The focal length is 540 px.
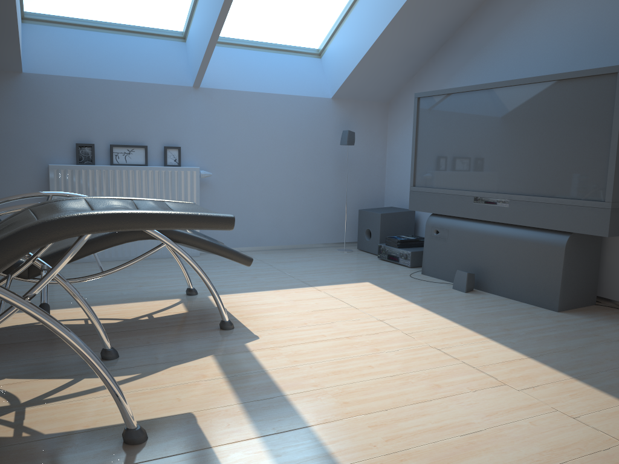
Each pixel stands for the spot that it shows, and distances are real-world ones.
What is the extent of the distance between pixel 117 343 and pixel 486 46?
142 inches

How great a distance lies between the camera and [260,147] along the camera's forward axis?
5.08 meters

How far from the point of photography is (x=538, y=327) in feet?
9.70

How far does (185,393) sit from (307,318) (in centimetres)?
111

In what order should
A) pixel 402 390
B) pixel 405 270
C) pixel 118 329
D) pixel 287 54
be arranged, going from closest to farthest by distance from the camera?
1. pixel 402 390
2. pixel 118 329
3. pixel 405 270
4. pixel 287 54

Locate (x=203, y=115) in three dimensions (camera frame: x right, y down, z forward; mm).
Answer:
(-951, -1049, 4808)

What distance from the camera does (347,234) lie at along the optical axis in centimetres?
563

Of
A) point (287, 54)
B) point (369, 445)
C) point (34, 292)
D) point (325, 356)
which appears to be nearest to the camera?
point (34, 292)

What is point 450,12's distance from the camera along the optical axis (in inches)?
174

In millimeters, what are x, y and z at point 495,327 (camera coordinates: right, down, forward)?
(1022, 523, 2946)

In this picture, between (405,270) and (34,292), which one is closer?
(34,292)

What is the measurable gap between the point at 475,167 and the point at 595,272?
3.45 feet

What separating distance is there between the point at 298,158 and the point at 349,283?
5.89 ft

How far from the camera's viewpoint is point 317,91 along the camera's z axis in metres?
5.30

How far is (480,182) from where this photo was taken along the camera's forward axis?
382 cm

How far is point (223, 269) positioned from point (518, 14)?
300 centimetres

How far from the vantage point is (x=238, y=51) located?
5.11m

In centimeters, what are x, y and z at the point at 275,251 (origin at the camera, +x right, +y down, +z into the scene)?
(-33, 19, 522)

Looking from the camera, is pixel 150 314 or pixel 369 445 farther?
pixel 150 314

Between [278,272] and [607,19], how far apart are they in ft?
9.30

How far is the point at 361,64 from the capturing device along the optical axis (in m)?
4.89

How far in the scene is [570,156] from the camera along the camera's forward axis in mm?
3220
